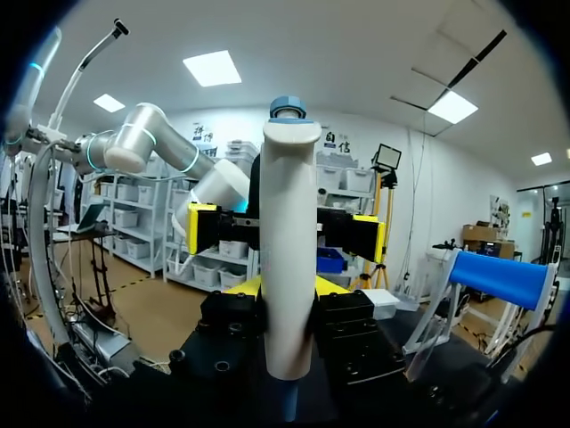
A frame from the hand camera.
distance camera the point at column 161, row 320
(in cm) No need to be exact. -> 115 centimetres
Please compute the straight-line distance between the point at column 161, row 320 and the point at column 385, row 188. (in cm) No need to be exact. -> 295 centimetres
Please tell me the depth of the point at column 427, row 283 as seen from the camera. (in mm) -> 2120 millimetres
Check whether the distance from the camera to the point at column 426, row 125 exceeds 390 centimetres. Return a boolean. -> false
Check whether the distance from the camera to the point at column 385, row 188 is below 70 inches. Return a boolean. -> false
